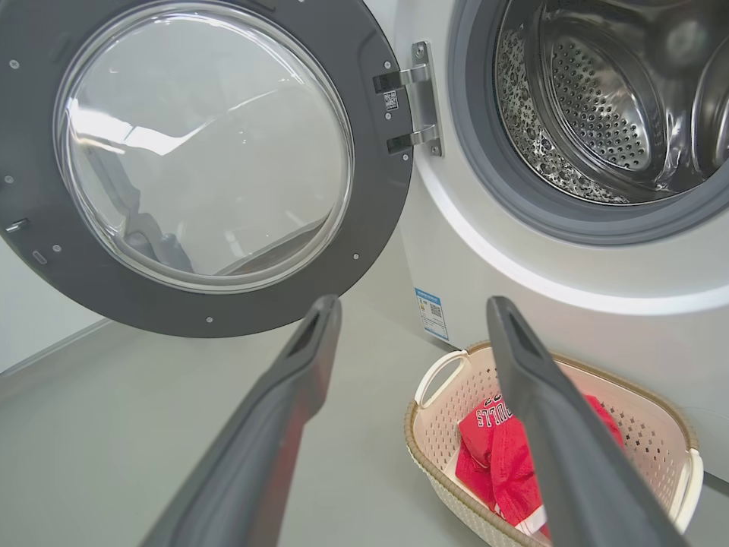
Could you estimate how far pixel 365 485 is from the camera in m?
0.546

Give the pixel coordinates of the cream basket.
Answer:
(434, 449)

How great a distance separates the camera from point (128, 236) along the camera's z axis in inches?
16.19

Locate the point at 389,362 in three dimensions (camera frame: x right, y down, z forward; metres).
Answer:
(0.050, 0.186, 0.768)

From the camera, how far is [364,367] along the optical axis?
776mm

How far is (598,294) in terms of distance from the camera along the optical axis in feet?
1.353

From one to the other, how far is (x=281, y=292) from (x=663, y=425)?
19.21 inches

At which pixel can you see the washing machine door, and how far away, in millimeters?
[180, 162], 403 millimeters

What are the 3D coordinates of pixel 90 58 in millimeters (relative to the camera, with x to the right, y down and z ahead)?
(-239, -187, 347)

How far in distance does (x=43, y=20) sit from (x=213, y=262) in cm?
25.0

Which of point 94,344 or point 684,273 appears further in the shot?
point 94,344

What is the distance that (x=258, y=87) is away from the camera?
0.400 m

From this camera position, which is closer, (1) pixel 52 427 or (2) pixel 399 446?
(2) pixel 399 446

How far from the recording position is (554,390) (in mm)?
76

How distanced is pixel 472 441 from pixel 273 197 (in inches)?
16.10

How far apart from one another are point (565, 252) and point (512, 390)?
1.302 feet

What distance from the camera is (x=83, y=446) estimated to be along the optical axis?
0.775m

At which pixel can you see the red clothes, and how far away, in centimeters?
(497, 456), 41.9 centimeters

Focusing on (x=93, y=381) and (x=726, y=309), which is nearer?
(x=726, y=309)

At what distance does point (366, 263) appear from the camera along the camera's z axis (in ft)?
1.759
